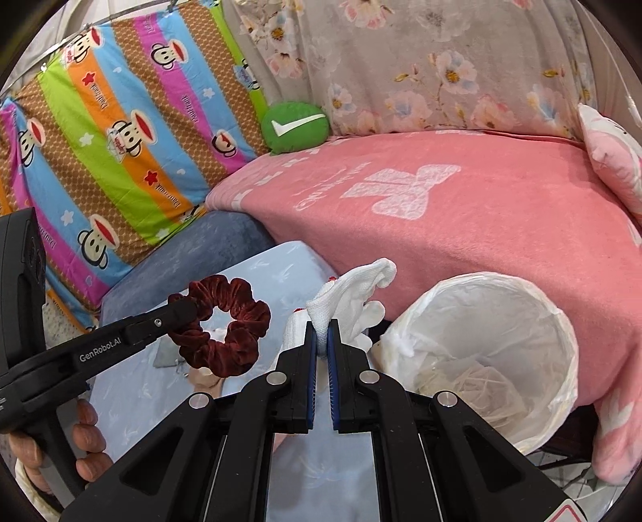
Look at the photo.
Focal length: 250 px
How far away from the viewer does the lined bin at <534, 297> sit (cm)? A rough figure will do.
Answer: 24 cm
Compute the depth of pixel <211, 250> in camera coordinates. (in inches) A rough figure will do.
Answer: 30 in
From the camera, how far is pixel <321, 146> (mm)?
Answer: 1052 mm
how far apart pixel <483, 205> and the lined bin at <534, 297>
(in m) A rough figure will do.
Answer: 0.20 m
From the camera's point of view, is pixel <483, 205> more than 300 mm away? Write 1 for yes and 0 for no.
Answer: 1
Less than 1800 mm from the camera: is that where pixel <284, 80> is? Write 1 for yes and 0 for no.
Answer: 1
